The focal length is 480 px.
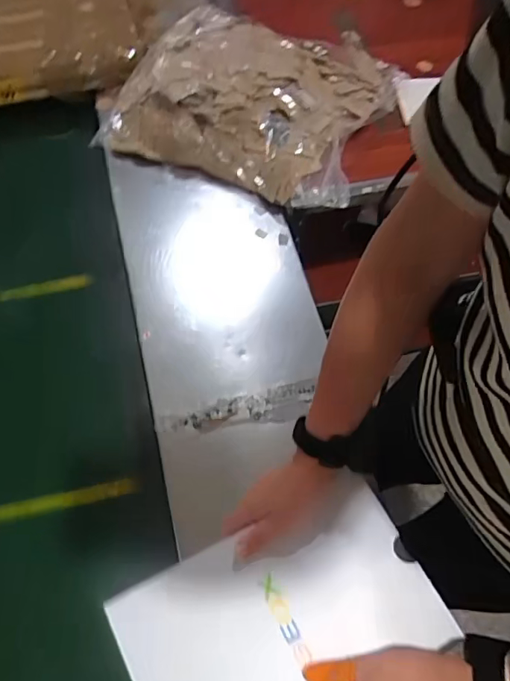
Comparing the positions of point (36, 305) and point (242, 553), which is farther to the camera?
point (36, 305)

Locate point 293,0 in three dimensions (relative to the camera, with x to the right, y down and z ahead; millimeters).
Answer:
(73, -707, 1142)

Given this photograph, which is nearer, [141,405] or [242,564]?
[242,564]

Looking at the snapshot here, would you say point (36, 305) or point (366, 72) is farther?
point (366, 72)

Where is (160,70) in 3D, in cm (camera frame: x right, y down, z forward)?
(-16.7, -44.5, 87.9)

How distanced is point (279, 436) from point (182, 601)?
272mm

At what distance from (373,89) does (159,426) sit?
717 mm

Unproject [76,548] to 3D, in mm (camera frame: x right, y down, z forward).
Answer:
(-310, 364, 772)

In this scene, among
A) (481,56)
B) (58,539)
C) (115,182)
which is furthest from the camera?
(115,182)

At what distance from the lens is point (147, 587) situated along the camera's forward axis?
46.0 cm

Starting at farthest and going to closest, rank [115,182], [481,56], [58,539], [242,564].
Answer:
[115,182] > [58,539] > [242,564] > [481,56]

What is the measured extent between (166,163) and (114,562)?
699 millimetres

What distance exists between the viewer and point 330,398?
0.45 metres

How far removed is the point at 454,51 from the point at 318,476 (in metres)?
1.07

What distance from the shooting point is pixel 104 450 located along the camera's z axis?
0.83 meters

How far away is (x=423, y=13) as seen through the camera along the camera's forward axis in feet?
3.67

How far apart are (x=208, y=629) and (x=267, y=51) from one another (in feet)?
2.96

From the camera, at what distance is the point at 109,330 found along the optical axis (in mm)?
842

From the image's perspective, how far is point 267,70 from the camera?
884mm

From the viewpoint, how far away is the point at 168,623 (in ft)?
1.45

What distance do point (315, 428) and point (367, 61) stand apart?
0.80m

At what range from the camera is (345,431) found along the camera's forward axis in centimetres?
45.4

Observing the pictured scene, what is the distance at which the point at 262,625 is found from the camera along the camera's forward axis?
18.15 inches
